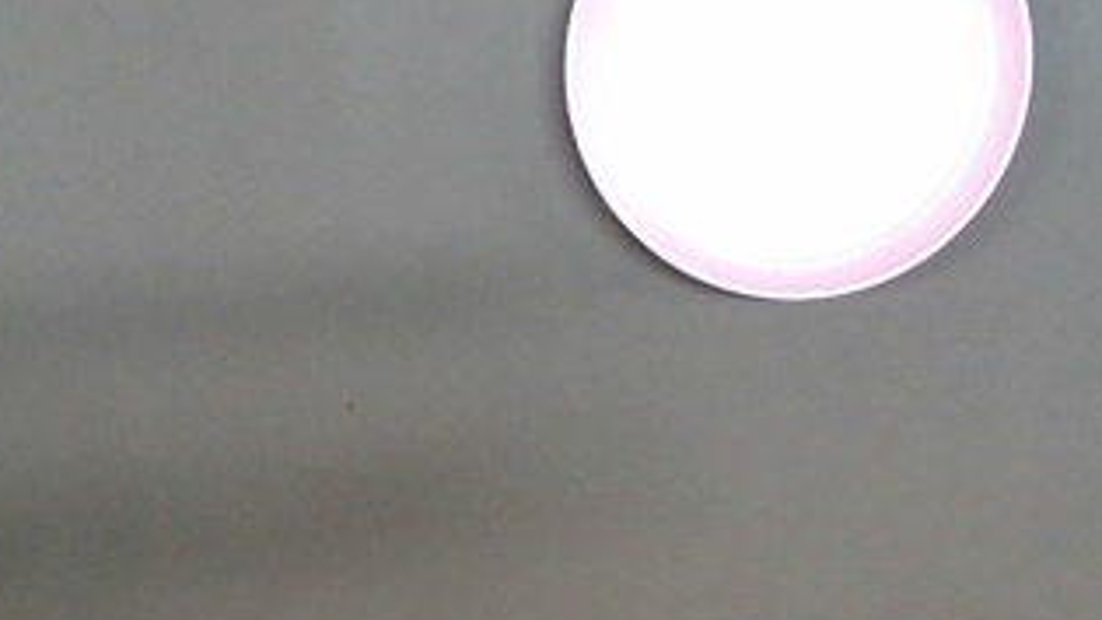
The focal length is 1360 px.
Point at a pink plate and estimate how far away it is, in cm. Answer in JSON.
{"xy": [799, 15], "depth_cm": 58.1}
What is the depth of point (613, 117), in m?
0.582
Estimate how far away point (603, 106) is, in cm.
58.1
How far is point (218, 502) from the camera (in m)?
0.627
